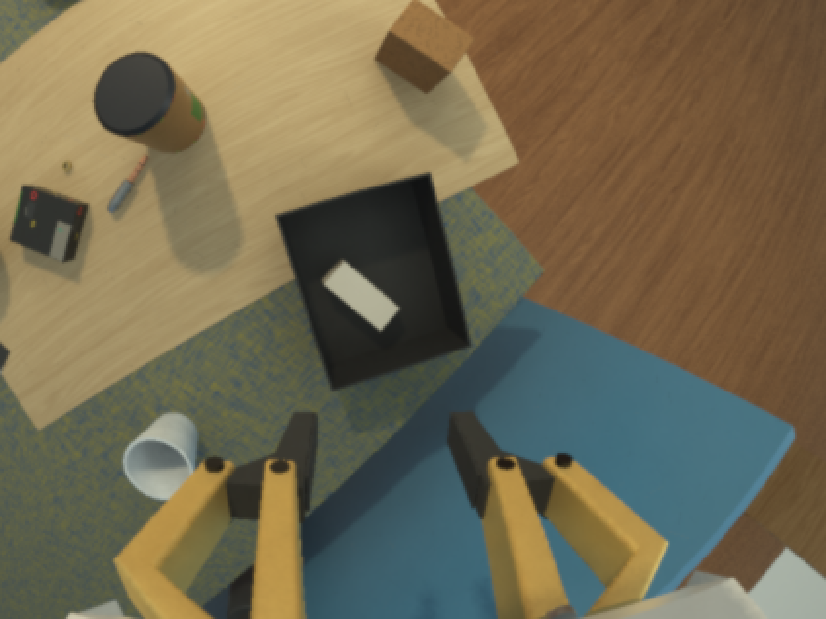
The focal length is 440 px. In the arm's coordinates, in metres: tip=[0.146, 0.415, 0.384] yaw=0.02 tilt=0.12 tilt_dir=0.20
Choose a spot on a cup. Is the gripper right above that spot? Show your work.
Cup: pixel (161, 459)
Where the gripper would land: (324, 273)
Gap right in the image ≈ -0.182 m
Gap up in the image ≈ -0.196 m
Image right, in the arm's axes = (cos(yaw), sin(yaw)) = (cos(0.02), sin(0.02)) = (1.000, 0.020)
Image up, in the arm's axes = (-sin(yaw), cos(yaw)) = (-0.020, 1.000)
Move = gap right × image right + gap up × image up = -0.182 × (1.000, 0.020) + (-0.196) × (-0.020, 1.000) = (-0.178, -0.200) m
Goal = tip + move = (0.146, 0.415) + (-0.178, -0.200) = (-0.032, 0.215) m
Length of the move = √((-0.178)² + (-0.200)²) = 0.268 m
Lined up (within 0.02 m)? 0.268 ≥ 0.02, so no
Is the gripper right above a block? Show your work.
Block: pixel (360, 293)
Where the gripper would land: (324, 273)
Gap right in the image ≈ 0.032 m
Gap up in the image ≈ -0.016 m
Image right, in the arm's axes = (cos(yaw), sin(yaw)) = (cos(0.02), sin(0.02)) = (1.000, 0.020)
Image up, in the arm's axes = (-sin(yaw), cos(yaw)) = (-0.020, 1.000)
Move = gap right × image right + gap up × image up = 0.032 × (1.000, 0.020) + (-0.016) × (-0.020, 1.000) = (0.032, -0.015) m
Goal = tip + move = (0.146, 0.415) + (0.032, -0.015) = (0.178, 0.400) m
Length of the move = √(0.032² + (-0.015)²) = 0.035 m
Lined up (within 0.02 m)? 0.035 ≥ 0.02, so no
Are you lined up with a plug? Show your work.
Plug: pixel (125, 188)
Where the gripper would land: (324, 273)
Gap right in the image ≈ -0.195 m
Gap up in the image ≈ 0.089 m
Image right, in the arm's axes = (cos(yaw), sin(yaw)) = (cos(0.02), sin(0.02)) = (1.000, 0.020)
Image up, in the arm's axes = (-sin(yaw), cos(yaw)) = (-0.020, 1.000)
Move = gap right × image right + gap up × image up = -0.195 × (1.000, 0.020) + 0.089 × (-0.020, 1.000) = (-0.197, 0.085) m
Goal = tip + move = (0.146, 0.415) + (-0.197, 0.085) = (-0.051, 0.500) m
Length of the move = √((-0.197)² + 0.085²) = 0.215 m
Lined up (within 0.02 m)? 0.215 ≥ 0.02, so no
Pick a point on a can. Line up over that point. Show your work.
Can: pixel (149, 104)
Where the gripper would land: (324, 273)
Gap right in the image ≈ -0.133 m
Gap up in the image ≈ 0.142 m
Image right, in the arm's axes = (cos(yaw), sin(yaw)) = (cos(0.02), sin(0.02)) = (1.000, 0.020)
Image up, in the arm's axes = (-sin(yaw), cos(yaw)) = (-0.020, 1.000)
Move = gap right × image right + gap up × image up = -0.133 × (1.000, 0.020) + 0.142 × (-0.020, 1.000) = (-0.136, 0.139) m
Goal = tip + move = (0.146, 0.415) + (-0.136, 0.139) = (0.010, 0.554) m
Length of the move = √((-0.136)² + 0.139²) = 0.194 m
Lined up before moving (within 0.02 m)? 0.194 ≥ 0.02, so no
